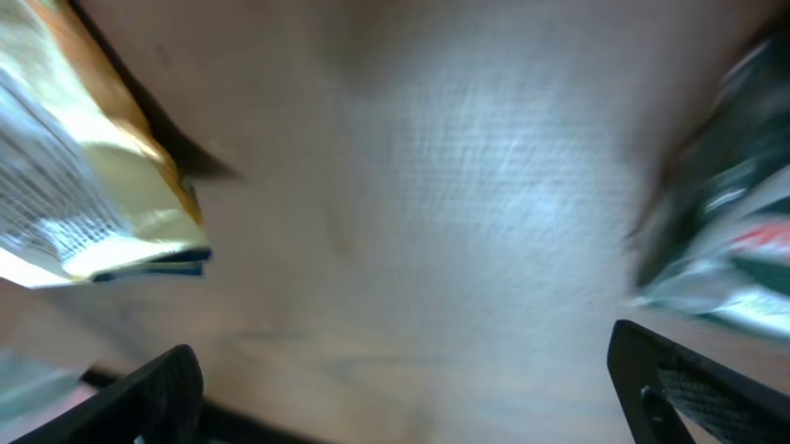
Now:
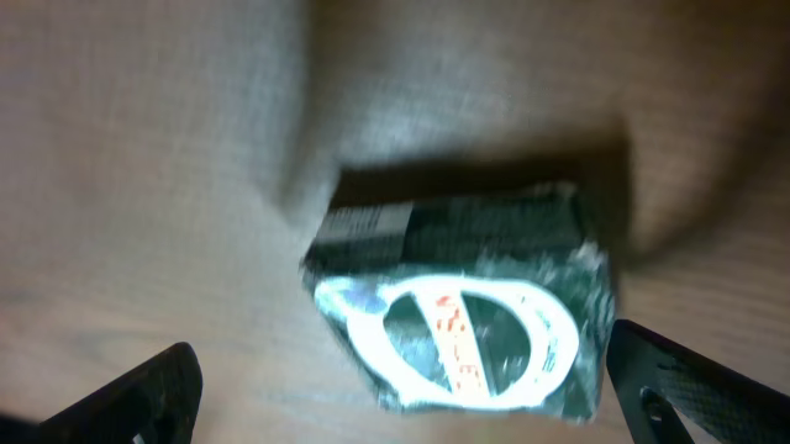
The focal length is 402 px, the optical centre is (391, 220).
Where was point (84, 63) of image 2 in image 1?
[348, 166]
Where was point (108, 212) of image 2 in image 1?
[358, 263]
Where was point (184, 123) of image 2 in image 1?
[415, 192]
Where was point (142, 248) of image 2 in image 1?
[382, 286]
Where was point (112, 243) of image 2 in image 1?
[360, 285]
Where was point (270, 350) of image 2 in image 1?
[486, 361]
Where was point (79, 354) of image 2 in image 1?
[332, 374]
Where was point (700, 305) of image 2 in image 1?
out of view
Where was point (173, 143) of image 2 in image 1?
[406, 207]
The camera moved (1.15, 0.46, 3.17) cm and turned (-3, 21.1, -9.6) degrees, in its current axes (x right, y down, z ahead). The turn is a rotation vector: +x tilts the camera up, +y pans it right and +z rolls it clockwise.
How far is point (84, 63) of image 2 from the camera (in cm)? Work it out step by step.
Match in image 1: (348, 166)
Lens distortion: small
With the camera's turn undone = (348, 166) rotated by (3, -21.1, 9.6) degrees = (197, 116)
Shift in x = 197 - 84 = 113 px
Pixels from centre = 197 - 391 = -194 px
Depth = (focal length * move right - pixels from centre * move ahead) / shift = (402 * 1.15 - (-194) * 3.17) / 113 = (462.3 - (-614.98)) / 113 = 1077.28 / 113 = 9.5 cm
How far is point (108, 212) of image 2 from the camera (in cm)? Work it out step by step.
Match in image 1: (358, 263)
Lens distortion: small
With the camera's turn undone = (358, 263) rotated by (3, -21.1, 9.6) degrees = (192, 225)
Shift in x = 192 - 108 = 84 px
Pixels from centre = 192 - 391 = -199 px
Depth = (focal length * move right - pixels from centre * move ahead) / shift = (402 * 1.15 - (-199) * 3.17) / 84 = (462.3 - (-630.83)) / 84 = 1093.13 / 84 = 13.0 cm
